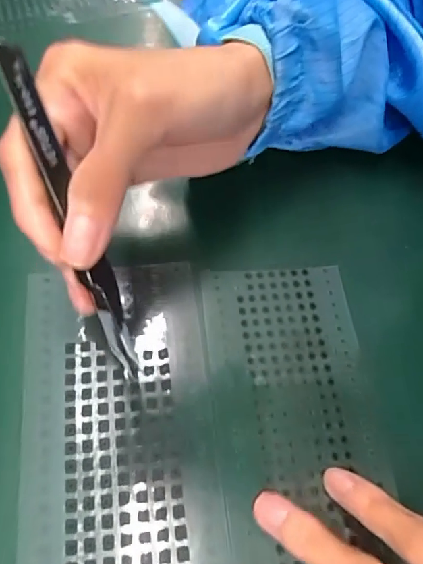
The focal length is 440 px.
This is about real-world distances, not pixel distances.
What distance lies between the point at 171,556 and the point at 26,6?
1.078ft

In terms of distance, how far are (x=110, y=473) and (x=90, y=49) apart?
0.16 metres

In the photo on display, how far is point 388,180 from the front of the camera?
10.60 inches

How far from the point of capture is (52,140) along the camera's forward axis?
0.460 feet

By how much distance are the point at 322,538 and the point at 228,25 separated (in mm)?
203

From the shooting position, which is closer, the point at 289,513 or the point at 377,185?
the point at 289,513

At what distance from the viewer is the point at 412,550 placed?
15.8cm

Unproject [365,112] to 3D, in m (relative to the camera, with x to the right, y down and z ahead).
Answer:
(0.079, -0.089, 0.226)

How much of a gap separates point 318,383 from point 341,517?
6.1 centimetres

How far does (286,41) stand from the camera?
0.17 meters

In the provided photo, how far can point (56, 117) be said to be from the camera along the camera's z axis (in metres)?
0.14

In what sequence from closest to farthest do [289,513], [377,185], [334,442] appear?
[289,513] < [334,442] < [377,185]

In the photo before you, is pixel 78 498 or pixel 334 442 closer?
pixel 78 498

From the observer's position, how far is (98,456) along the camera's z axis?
0.19 m

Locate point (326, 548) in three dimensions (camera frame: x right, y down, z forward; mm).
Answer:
(40, 93, 166)

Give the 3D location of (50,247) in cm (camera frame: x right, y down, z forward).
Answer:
(-5.4, -1.2, 14.2)

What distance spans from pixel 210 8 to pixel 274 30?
0.05m

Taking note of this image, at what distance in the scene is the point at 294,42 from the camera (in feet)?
0.56

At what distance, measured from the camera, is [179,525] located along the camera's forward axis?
0.593 feet

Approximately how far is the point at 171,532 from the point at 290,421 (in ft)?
0.25

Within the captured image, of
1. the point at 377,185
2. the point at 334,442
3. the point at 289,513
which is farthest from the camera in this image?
the point at 377,185

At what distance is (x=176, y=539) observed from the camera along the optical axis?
0.587ft
